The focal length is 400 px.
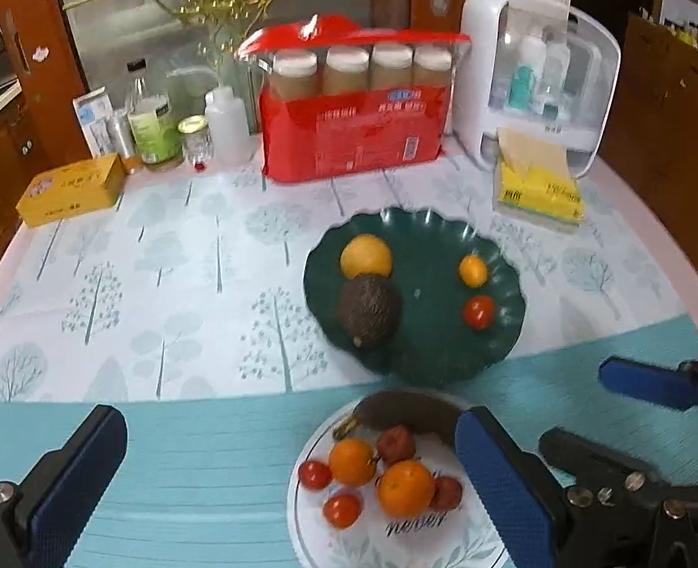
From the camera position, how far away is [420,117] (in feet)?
1.755

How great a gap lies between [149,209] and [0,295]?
26.8cm

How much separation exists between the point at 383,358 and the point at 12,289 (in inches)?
20.24

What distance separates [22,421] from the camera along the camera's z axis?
0.293 metres

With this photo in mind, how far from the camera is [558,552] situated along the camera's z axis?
0.056 meters

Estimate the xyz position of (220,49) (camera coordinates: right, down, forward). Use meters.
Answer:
(-0.208, -0.415, 0.578)

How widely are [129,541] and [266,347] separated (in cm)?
23.0

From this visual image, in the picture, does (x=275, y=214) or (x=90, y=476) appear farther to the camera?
(x=275, y=214)

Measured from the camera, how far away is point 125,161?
1.899 feet

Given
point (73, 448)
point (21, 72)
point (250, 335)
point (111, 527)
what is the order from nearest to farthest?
point (73, 448)
point (111, 527)
point (250, 335)
point (21, 72)

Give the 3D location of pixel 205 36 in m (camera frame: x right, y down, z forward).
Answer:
(-0.228, -0.432, 0.552)

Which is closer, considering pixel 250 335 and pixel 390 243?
pixel 250 335

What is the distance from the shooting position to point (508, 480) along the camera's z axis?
8.1cm

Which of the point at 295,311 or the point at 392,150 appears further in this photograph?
the point at 392,150

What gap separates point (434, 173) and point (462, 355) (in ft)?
1.085

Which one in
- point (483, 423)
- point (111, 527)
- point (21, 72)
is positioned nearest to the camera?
point (483, 423)

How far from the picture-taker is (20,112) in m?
1.249

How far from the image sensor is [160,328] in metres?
0.388

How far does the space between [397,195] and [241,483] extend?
427 mm

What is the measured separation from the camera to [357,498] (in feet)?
0.906

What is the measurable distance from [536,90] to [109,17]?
2.349ft

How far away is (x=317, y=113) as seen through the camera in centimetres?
47.0

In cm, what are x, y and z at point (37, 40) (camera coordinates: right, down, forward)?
(-50.7, -43.6, 41.9)
